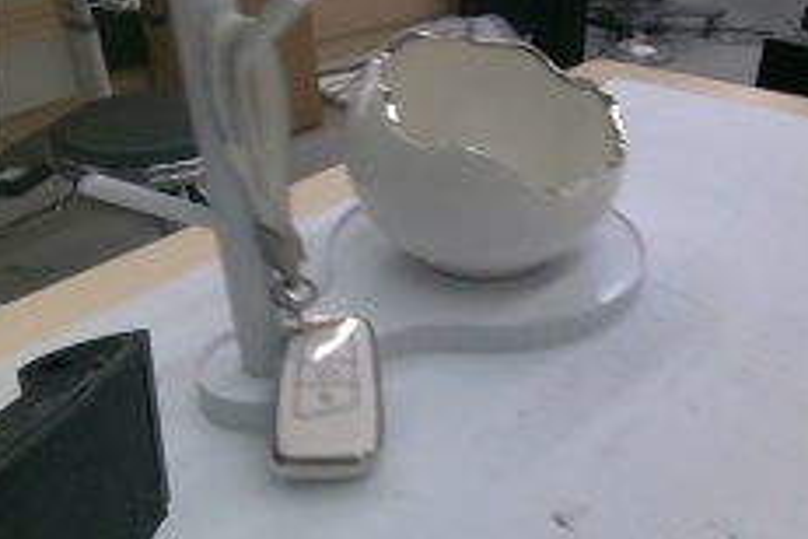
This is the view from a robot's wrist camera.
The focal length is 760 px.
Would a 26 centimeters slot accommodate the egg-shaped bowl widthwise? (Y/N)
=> Y
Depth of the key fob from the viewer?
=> 29.2 centimeters
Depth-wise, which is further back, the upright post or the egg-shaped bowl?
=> the egg-shaped bowl
